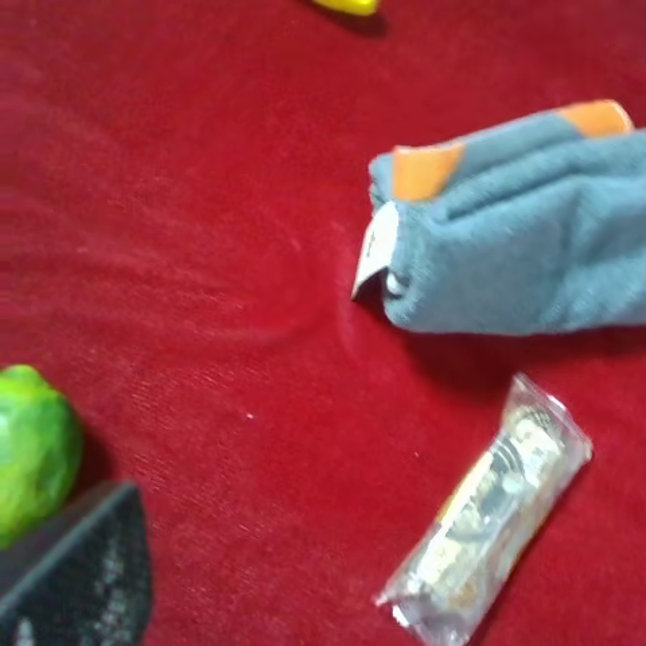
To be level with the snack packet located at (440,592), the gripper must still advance 22 centimetres.
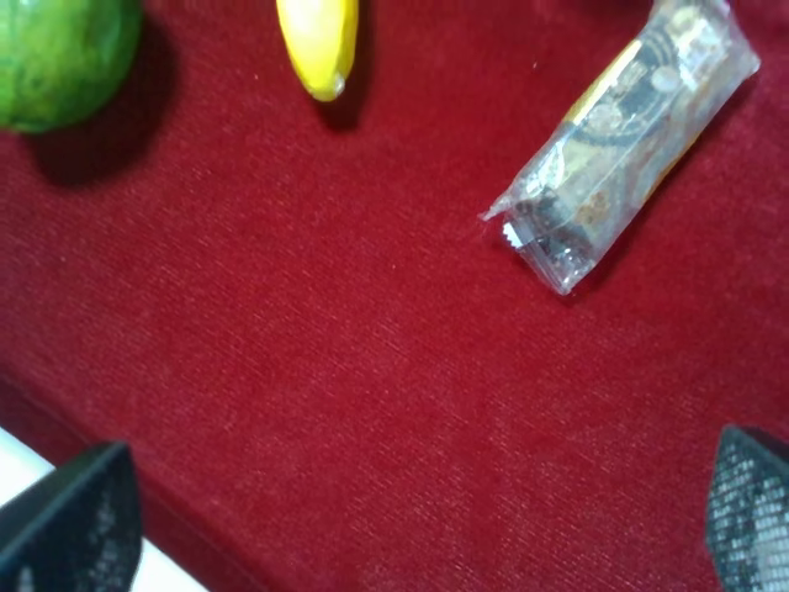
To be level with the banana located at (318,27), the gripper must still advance 22 centimetres.
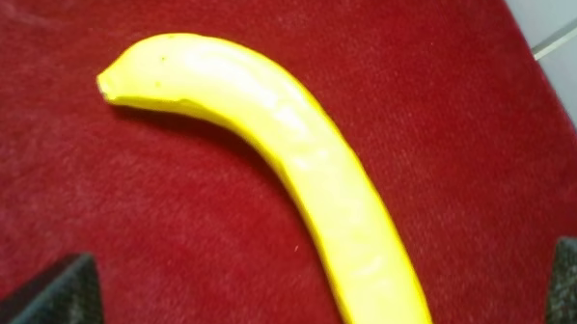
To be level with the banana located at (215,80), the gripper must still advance 12 centimetres.
